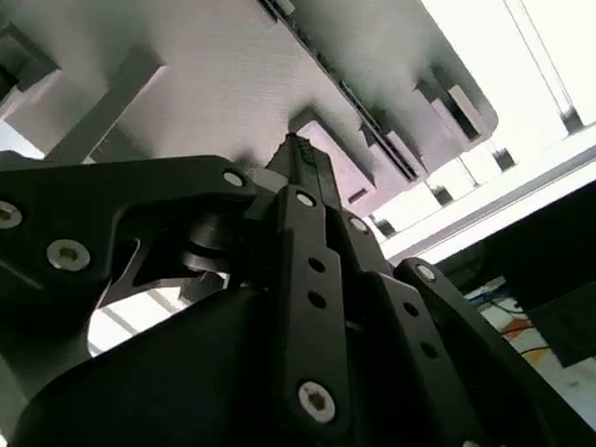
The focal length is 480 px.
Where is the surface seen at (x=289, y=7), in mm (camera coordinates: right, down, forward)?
(-4, -92, 202)

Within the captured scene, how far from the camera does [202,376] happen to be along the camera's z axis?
0.07m

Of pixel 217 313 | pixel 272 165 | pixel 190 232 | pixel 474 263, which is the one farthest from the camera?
pixel 474 263

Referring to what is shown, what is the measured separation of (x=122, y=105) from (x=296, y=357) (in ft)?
0.50

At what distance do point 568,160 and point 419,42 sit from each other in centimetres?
11.9

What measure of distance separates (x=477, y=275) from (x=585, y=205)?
13.16 inches

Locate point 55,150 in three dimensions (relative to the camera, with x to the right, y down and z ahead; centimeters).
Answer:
(-7.6, -2.3, 14.6)

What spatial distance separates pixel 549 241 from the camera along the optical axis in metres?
1.12

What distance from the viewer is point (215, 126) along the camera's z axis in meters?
0.26

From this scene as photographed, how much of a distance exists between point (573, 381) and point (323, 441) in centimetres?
177.4

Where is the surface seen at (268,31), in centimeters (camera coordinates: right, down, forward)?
(-1.4, -9.4, 23.1)

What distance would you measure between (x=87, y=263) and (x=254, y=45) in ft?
0.61

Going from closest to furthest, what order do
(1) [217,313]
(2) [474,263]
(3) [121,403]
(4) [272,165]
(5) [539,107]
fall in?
(3) [121,403]
(1) [217,313]
(4) [272,165]
(5) [539,107]
(2) [474,263]

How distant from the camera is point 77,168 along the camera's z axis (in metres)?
0.09

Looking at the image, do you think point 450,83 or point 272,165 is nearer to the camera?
point 272,165

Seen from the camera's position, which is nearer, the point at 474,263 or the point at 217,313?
the point at 217,313

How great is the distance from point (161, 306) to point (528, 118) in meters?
0.27

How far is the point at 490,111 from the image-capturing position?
26.0 centimetres

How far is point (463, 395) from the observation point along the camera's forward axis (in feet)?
0.27

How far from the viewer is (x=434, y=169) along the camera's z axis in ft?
0.92

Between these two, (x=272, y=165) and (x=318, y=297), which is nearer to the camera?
(x=318, y=297)

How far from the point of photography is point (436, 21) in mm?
235

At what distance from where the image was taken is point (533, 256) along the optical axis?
113.0 centimetres
